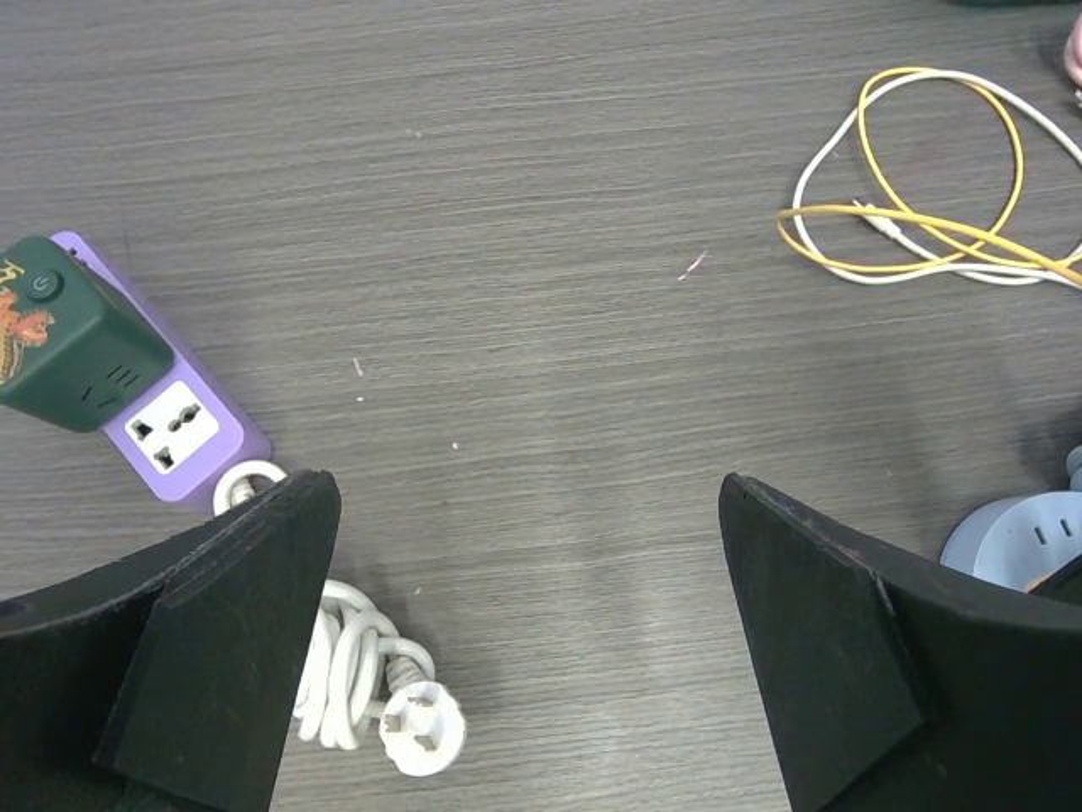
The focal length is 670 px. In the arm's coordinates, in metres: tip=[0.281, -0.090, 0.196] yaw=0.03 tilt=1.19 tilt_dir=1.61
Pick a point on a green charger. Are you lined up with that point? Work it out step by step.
Green charger: pixel (80, 354)
Going straight down, the gripper lands at: (535, 561)
Error right in the image: about -0.182 m
Error up in the image: about 0.073 m
Image right, in the arm's axes = (cos(yaw), sin(yaw)) = (cos(0.03), sin(0.03)) = (1.000, 0.030)
Image up, in the arm's axes = (-sin(yaw), cos(yaw)) = (-0.030, 1.000)
Move = error right * image right + error up * image up = -0.182 * (1.000, 0.030) + 0.073 * (-0.030, 1.000) = (-0.184, 0.068) m
Target = tip + move = (0.281, -0.090) + (-0.184, 0.068) = (0.097, -0.022) m
Length of the move = sqrt((-0.184)^2 + 0.068^2) = 0.196 m
Lined up (within 0.02 m)? 0.196 >= 0.02, so no
